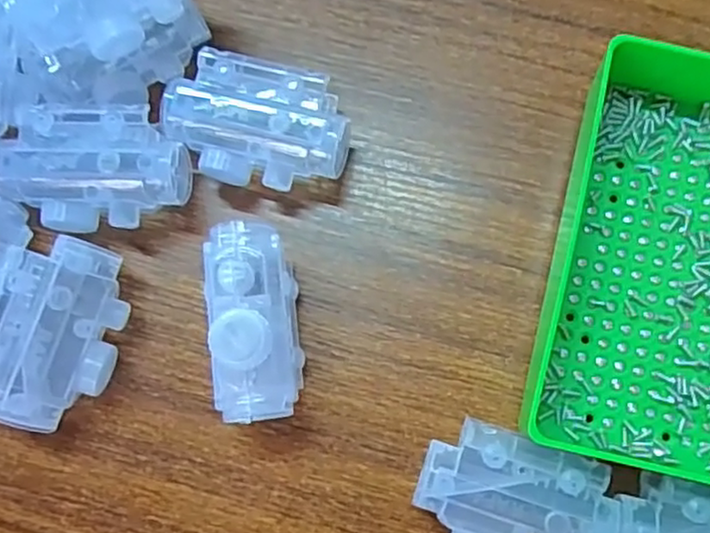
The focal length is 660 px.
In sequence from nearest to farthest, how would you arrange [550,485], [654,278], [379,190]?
[550,485] → [654,278] → [379,190]

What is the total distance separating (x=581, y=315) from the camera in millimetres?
244

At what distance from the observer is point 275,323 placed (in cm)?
23.1

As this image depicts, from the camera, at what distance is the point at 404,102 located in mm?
279

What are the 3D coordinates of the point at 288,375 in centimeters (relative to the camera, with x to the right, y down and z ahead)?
(-2.3, 3.9, 23.2)

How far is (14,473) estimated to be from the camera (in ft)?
0.842

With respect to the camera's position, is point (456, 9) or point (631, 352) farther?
point (456, 9)

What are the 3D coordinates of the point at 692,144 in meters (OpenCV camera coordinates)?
(0.131, -0.047, 0.253)

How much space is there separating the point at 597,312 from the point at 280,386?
120mm

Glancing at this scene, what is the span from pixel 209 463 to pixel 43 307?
3.26 inches

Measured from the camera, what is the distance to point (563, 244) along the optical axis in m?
0.243

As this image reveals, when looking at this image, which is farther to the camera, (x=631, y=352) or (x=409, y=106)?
(x=409, y=106)

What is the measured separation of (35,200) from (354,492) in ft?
0.537

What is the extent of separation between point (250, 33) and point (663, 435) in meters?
0.230

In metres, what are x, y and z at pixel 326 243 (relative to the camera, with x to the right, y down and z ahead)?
(-0.011, -0.009, 0.270)

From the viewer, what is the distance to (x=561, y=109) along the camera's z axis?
27.5 cm

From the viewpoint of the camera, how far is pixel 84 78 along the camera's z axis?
26.9 cm

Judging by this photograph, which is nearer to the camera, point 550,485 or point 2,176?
point 550,485

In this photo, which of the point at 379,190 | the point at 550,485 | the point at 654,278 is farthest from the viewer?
the point at 379,190

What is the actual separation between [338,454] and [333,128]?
123 millimetres

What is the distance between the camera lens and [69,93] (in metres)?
0.268

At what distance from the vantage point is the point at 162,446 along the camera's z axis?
25.6 centimetres

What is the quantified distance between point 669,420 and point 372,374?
4.39 inches
